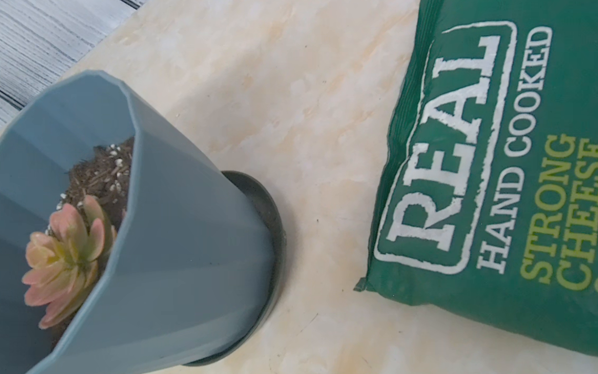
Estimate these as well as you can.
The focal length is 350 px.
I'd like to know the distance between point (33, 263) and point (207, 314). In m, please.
approx. 0.083 metres
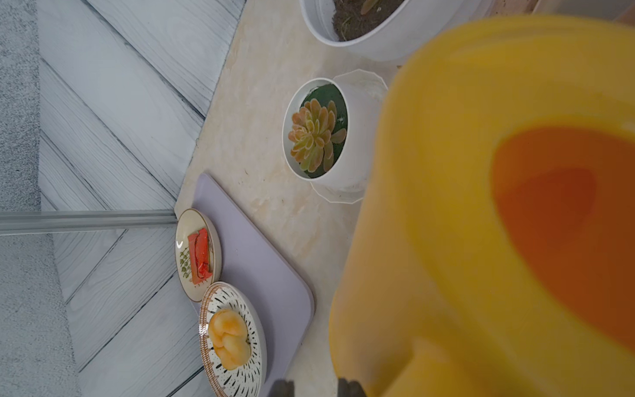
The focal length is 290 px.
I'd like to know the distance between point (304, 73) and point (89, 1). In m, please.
approx. 0.334 metres
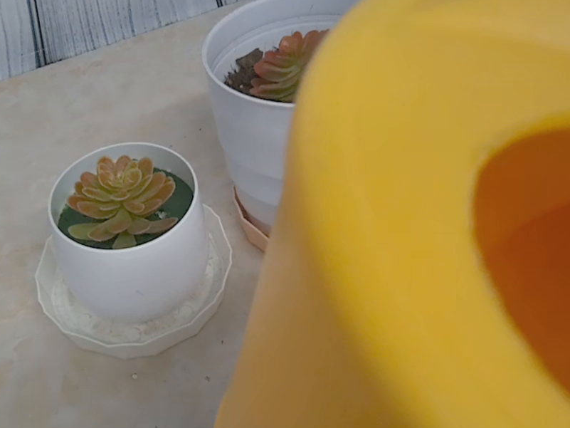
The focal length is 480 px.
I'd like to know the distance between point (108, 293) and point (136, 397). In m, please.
approx. 0.060 metres
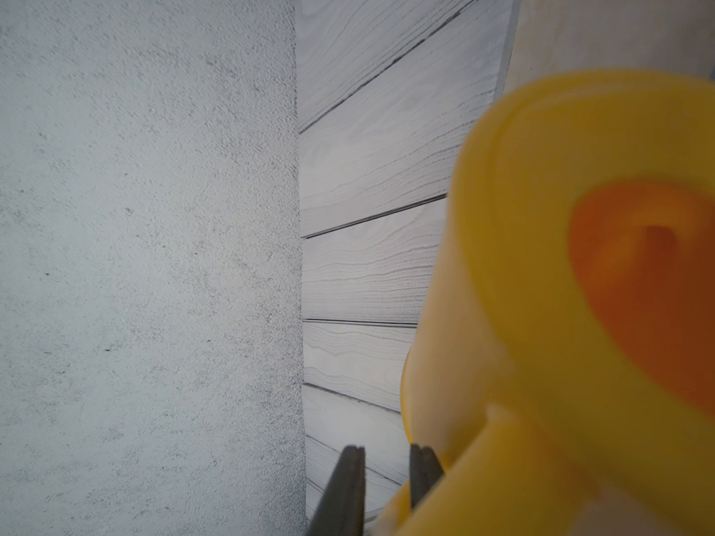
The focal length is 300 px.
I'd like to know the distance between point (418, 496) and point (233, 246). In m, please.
approx. 0.410 metres
